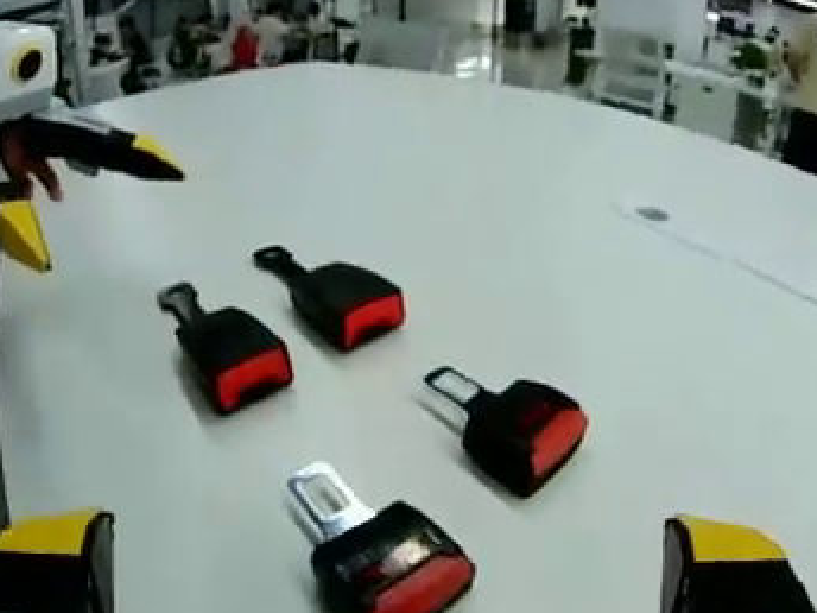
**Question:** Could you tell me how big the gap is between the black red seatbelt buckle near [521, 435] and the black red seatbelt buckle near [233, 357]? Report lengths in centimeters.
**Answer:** 7.3cm

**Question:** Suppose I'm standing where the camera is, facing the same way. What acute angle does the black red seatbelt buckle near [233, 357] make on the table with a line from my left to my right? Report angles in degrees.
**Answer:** 43°

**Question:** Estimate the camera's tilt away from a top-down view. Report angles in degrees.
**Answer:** 56°

